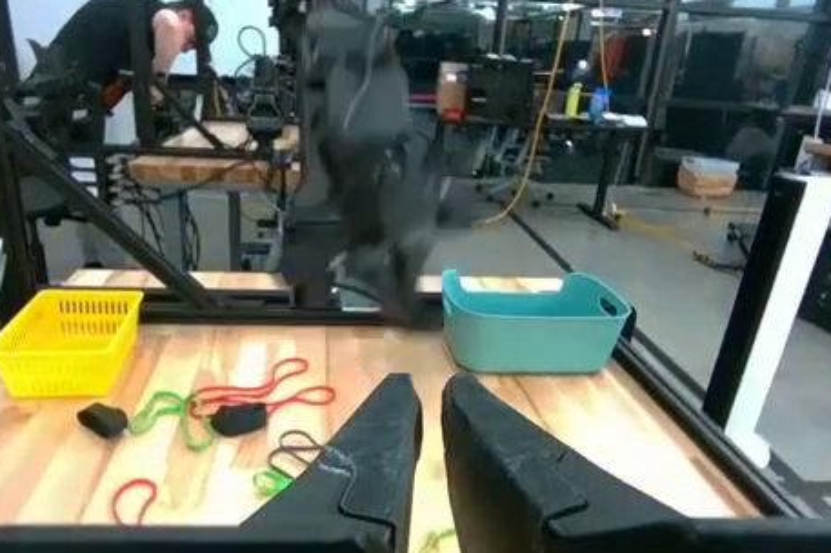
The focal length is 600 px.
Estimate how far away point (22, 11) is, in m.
2.341
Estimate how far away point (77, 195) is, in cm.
58.5
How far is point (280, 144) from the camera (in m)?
1.044
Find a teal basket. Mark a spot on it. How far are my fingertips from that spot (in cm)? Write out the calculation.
Where the fingertips would meet: pixel (438, 402), depth ≈ 10.9 cm
Teal basket: pixel (548, 331), depth ≈ 57.1 cm
Ahead = object depth − fingertip depth = 57.1 − 10.9 = 46.2 cm
Right of the fingertips ≈ 15.1 cm
Down from the fingertips ≈ 1.1 cm
Straight-line distance = √(ahead² + right² + down²) = √(46.2² + 15.1² + 1.1²) = 48.6 cm
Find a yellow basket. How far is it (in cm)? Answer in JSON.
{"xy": [66, 370], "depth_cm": 50.9}
